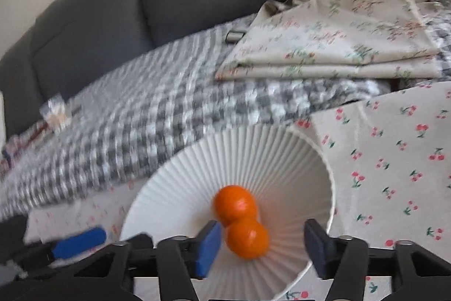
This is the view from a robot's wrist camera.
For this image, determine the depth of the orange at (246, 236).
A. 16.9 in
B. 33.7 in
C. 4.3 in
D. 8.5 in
D
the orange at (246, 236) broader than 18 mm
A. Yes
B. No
A
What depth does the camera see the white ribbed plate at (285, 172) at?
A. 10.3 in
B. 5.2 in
A
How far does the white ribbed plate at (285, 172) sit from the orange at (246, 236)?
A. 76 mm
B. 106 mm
A
